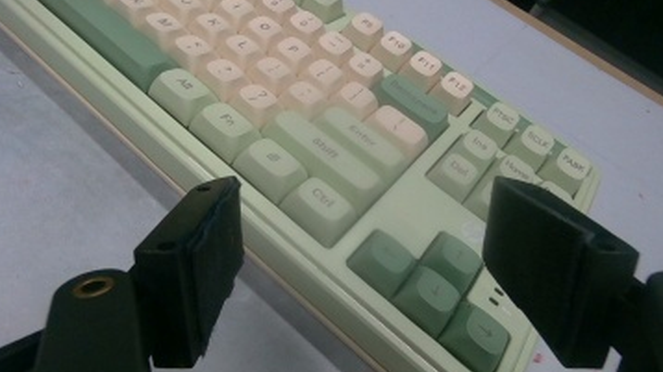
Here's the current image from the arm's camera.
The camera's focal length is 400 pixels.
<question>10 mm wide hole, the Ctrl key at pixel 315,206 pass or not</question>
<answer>no</answer>
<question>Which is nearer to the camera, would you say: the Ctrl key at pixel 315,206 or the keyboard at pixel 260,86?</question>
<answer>The Ctrl key is closer to the camera.</answer>
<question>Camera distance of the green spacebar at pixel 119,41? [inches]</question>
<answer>About 6.2 in.</answer>
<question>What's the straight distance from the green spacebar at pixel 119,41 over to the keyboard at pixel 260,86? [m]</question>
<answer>Just about 0.058 m.</answer>
